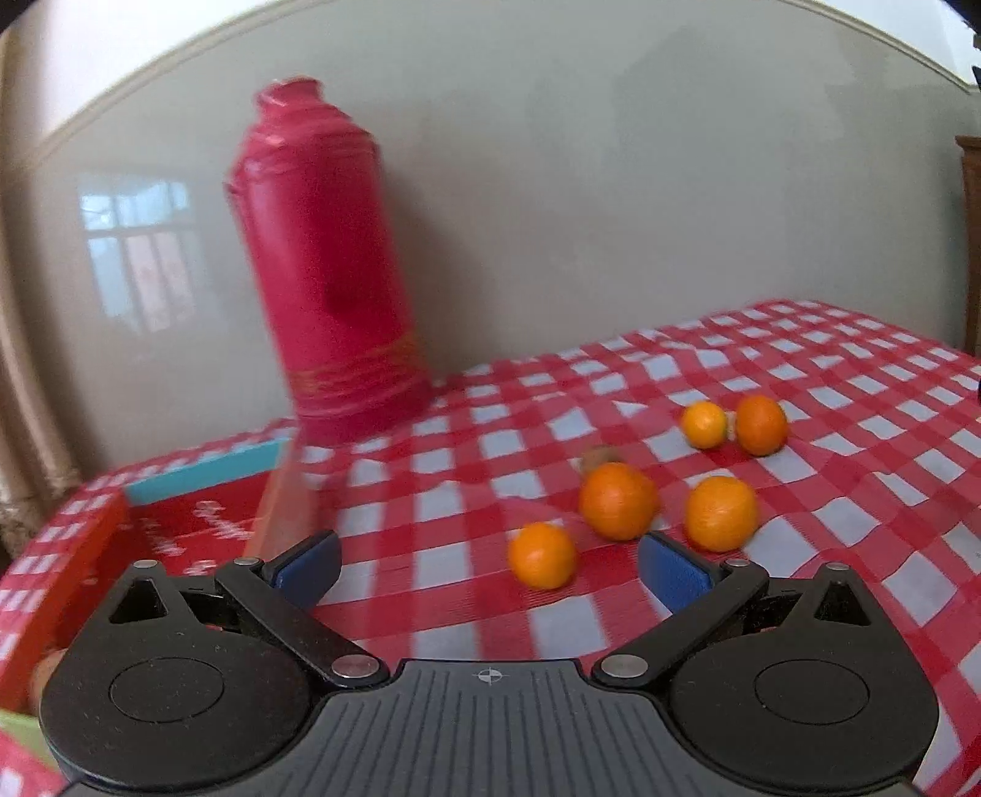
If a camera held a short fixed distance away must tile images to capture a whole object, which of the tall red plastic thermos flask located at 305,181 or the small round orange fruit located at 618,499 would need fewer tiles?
the small round orange fruit
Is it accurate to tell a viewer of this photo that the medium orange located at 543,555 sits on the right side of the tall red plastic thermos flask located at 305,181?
yes
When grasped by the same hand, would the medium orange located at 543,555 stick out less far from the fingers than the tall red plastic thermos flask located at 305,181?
yes
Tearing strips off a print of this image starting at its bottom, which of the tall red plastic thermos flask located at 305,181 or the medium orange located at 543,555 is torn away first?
the medium orange
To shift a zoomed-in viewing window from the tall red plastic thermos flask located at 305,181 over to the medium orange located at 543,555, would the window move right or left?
right
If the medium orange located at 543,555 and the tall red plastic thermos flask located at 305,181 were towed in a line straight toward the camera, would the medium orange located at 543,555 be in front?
yes
